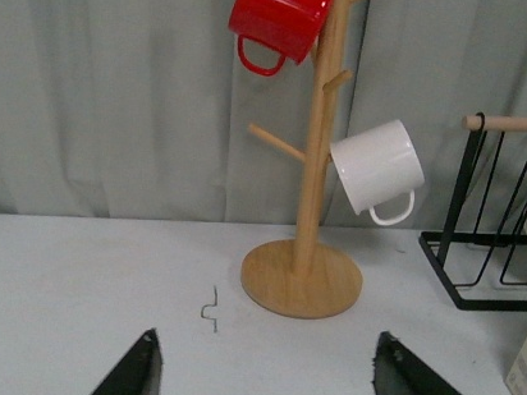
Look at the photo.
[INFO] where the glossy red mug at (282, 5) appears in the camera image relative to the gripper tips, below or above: above
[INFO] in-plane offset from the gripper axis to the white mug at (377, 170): 13.5 cm right, then 10.8 cm down
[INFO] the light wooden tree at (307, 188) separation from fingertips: 38.4 cm
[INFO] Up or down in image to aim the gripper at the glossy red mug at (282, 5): up
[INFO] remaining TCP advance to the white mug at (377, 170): 32.6 cm
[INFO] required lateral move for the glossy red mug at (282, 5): right
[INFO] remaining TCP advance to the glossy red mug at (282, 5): 32.4 cm
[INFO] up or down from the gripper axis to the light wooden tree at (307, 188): down
